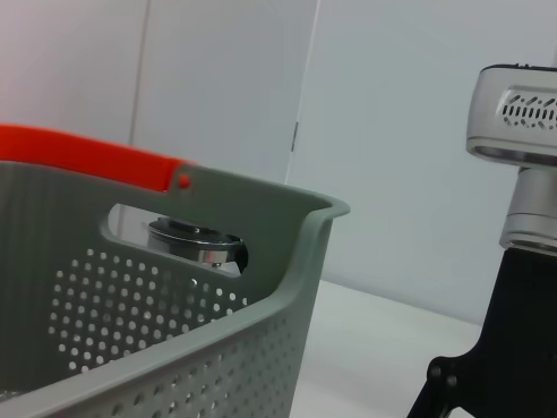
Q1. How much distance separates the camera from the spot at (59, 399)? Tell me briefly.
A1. 7.3 inches.

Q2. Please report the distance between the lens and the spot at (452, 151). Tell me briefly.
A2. Maybe 33.6 inches.

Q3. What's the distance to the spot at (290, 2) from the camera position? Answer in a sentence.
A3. The depth is 33.0 inches.

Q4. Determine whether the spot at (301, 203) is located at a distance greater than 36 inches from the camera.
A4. no

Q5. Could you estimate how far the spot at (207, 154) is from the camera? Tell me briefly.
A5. About 29.7 inches from the camera.

